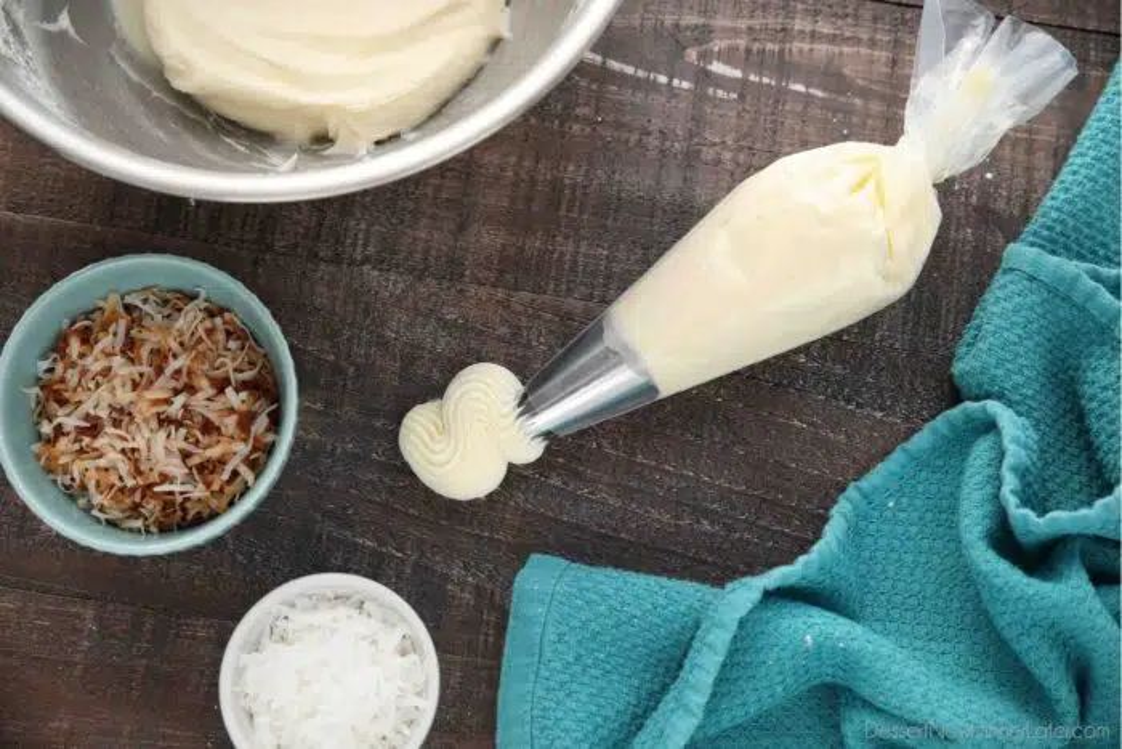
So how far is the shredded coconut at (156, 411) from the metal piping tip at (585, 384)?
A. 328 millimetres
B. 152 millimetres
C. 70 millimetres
B
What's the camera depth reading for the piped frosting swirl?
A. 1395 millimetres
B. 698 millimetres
B
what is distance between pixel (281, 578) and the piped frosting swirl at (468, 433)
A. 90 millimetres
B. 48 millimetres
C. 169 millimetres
A
